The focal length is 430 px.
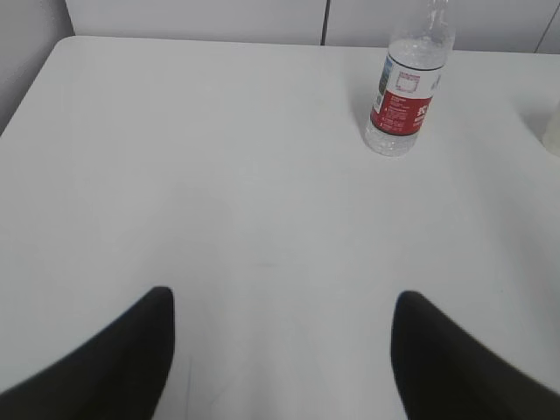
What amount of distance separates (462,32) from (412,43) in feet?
1.383

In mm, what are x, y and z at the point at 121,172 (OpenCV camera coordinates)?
(-175, -25, 478)

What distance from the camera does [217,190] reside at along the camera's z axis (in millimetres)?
468

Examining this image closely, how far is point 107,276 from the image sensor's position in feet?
1.280

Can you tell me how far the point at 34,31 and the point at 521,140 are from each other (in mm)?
688

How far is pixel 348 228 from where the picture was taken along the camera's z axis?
0.443 m

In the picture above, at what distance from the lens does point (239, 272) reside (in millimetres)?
400

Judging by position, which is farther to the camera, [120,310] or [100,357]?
[120,310]

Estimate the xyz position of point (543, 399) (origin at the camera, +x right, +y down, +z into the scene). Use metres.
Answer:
(0.044, 0.034, 0.072)

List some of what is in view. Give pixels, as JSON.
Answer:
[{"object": "Nongfu Spring mineral water bottle", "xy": [408, 82]}]

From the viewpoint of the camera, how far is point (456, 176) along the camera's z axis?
0.506 metres

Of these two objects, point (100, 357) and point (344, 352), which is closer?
point (100, 357)

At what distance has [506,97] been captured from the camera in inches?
24.63

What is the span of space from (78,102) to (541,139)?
0.600 meters

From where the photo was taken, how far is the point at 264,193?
1.538 feet

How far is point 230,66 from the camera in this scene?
63.7 cm

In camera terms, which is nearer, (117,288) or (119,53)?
(117,288)

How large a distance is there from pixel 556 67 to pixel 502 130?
0.728 ft
